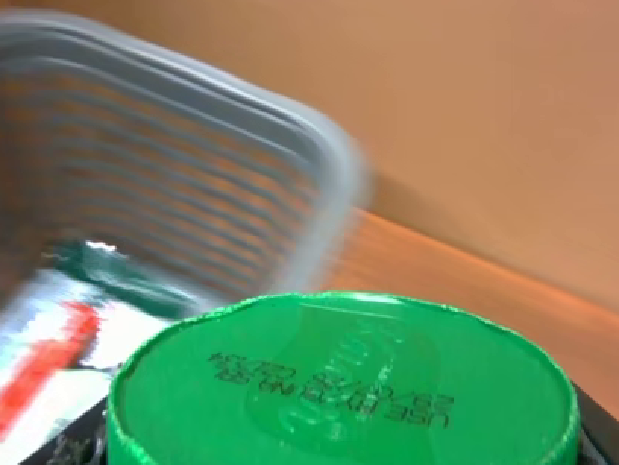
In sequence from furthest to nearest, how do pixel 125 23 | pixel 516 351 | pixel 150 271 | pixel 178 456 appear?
pixel 125 23 > pixel 150 271 > pixel 516 351 > pixel 178 456

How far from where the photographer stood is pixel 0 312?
46.1 cm

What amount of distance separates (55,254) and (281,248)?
252 millimetres

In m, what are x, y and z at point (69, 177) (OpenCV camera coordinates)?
(-0.221, -0.051, 0.469)

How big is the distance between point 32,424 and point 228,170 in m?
0.247

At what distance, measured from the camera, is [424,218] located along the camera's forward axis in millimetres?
650

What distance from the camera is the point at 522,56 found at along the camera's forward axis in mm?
454

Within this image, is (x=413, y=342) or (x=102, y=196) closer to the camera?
(x=413, y=342)

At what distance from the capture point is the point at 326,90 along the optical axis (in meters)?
0.569

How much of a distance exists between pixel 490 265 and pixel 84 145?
1.640 ft

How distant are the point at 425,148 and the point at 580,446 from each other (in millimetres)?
524

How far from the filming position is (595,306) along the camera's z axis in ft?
2.056

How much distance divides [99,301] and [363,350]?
0.450 m

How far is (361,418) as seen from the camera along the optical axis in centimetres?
6.9

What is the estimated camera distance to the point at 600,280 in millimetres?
609

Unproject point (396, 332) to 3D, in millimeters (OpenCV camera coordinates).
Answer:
(16, 18, 89)

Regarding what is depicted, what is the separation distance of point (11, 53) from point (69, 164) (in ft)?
0.368

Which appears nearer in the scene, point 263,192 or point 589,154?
point 263,192

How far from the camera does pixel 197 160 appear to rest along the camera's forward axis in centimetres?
40.0

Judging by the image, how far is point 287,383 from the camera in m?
0.076

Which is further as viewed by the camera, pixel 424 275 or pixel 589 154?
pixel 424 275

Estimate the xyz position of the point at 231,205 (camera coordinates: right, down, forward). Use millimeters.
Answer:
(-64, -22, 418)

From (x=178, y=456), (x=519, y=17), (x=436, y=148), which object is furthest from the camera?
(x=436, y=148)
